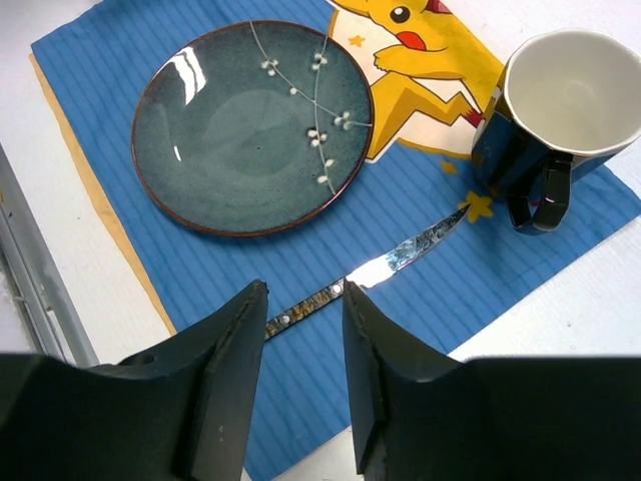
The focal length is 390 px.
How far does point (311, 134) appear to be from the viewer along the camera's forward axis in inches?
13.66

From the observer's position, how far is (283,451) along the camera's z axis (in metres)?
0.282

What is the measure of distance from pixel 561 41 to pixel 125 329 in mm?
377

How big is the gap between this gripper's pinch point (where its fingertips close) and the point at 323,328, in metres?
0.163

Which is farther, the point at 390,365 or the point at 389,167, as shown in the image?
the point at 389,167

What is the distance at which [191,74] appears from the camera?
1.202ft

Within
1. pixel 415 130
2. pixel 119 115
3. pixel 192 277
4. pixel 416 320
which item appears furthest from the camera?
pixel 119 115

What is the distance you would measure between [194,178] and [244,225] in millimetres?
69

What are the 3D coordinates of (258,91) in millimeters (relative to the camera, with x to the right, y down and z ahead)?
(-58, -144, 365)

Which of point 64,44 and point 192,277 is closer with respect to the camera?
point 192,277

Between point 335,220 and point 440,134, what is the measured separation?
12.1cm

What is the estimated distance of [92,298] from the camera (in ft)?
1.097

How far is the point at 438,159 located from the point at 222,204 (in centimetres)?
18.8

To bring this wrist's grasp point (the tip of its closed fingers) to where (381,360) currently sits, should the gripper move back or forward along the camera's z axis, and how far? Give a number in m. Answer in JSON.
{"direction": "back", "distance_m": 0.074}

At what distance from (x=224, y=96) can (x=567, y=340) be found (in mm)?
355

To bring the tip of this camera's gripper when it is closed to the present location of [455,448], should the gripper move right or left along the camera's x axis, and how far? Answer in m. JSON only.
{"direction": "right", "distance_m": 0.018}

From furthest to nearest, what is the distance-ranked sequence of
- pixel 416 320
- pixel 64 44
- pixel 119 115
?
pixel 64 44, pixel 119 115, pixel 416 320

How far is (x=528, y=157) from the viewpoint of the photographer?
238 mm

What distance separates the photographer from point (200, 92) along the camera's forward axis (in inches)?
14.43

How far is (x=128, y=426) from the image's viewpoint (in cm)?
4.7

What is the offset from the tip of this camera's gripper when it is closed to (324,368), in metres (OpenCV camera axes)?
(0.009, 0.076, 0.147)

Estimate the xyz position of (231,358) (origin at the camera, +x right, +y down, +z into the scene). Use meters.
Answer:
(-0.020, 0.025, 0.086)

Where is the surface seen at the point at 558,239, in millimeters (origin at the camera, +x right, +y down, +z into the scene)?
(188, -5, 307)

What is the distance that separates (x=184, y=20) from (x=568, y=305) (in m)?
0.446

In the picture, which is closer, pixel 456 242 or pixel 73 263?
pixel 456 242

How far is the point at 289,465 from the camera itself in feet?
0.916

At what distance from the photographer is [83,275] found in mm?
341
